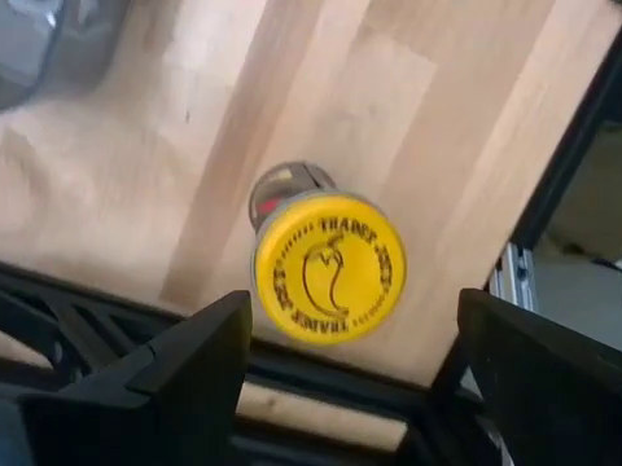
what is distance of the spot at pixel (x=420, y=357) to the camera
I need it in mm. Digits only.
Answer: 272
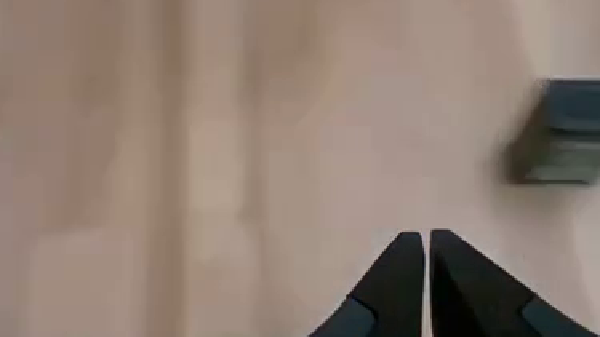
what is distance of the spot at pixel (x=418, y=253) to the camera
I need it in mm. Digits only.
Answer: 90
